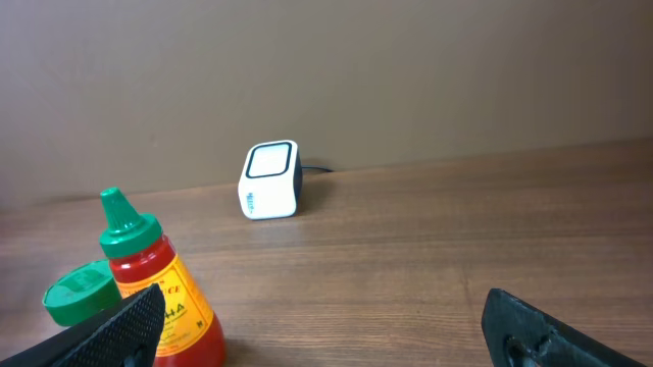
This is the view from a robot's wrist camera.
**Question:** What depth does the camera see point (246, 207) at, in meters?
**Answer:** I'd estimate 0.518 m.

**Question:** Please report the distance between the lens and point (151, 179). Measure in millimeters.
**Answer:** I'd say 712 mm.

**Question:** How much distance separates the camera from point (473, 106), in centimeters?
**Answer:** Roughly 55.1 cm.

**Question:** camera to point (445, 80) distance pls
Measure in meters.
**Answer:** 0.537 m.

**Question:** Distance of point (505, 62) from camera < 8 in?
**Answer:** no

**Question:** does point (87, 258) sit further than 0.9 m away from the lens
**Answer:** no

